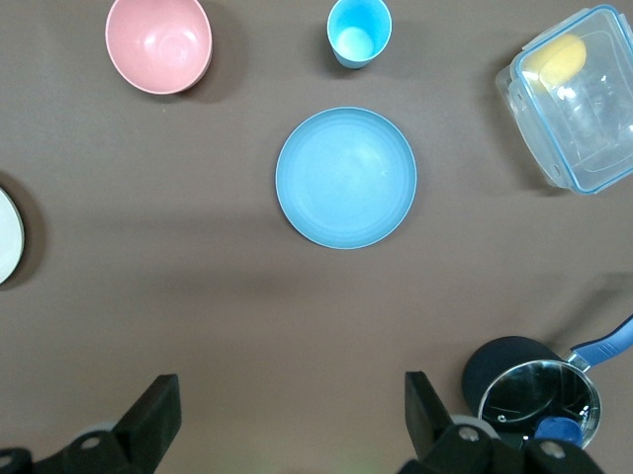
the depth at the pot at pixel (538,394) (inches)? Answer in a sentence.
Seen from the camera, the pot at pixel (538,394) lies at a depth of 22.1 in.
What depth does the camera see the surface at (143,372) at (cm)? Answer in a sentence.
The range from the camera to the surface at (143,372) is 62.3 cm.
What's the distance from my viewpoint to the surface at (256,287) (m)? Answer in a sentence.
Relative to the camera, the surface at (256,287) sits at a depth of 0.593 m.
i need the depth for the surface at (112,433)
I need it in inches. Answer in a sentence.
The surface at (112,433) is at a depth of 4.4 in.
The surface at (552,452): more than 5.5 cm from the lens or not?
Yes
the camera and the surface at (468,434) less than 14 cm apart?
Yes
